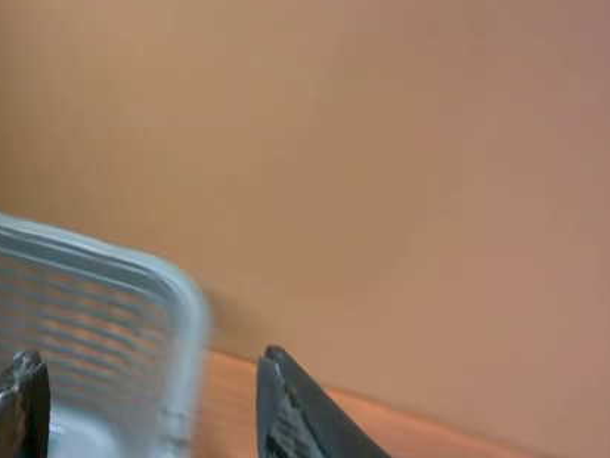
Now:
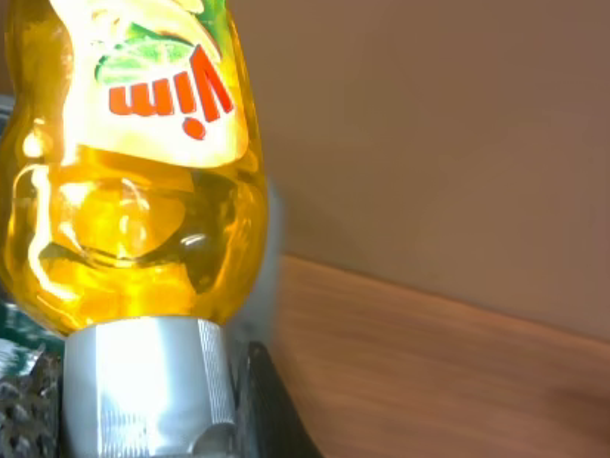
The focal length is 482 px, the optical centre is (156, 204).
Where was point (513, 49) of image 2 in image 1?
[399, 191]
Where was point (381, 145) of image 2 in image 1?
[307, 259]
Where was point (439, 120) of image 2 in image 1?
[351, 241]
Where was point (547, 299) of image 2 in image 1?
[457, 398]
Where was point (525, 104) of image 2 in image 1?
[414, 232]
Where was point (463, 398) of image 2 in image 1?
out of view
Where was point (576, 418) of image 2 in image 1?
out of view
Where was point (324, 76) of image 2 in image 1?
[258, 201]
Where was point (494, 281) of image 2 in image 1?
[412, 381]
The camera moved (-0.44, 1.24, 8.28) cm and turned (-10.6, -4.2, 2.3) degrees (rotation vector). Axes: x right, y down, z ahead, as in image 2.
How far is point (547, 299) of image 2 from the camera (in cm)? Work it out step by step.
In image 1: (457, 398)
Lens distortion: too large to triangulate
Depth by eye ≈ 59.0 cm
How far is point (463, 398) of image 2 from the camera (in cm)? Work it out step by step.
In image 1: out of view, so can't triangulate
Depth by eye ≈ 53.8 cm
